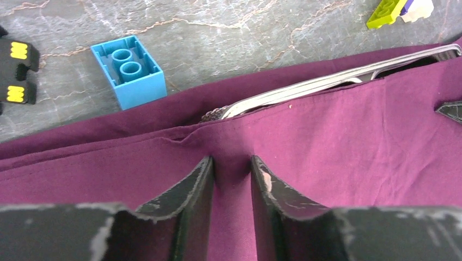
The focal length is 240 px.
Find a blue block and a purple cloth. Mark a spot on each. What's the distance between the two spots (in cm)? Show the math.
Blue block: pixel (133, 73), depth ≈ 15.1 cm
Purple cloth: pixel (357, 142), depth ≈ 23.2 cm
Gap across the image ≈ 19.2 cm
Depth gap = 23.2 - 15.1 = 8.1 cm
Total distance = √(gap across the image² + depth gap²) = √(19.2² + 8.1²) = 20.8 cm
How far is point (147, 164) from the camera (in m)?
0.16
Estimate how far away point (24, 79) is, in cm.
14.3
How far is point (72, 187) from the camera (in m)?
0.14
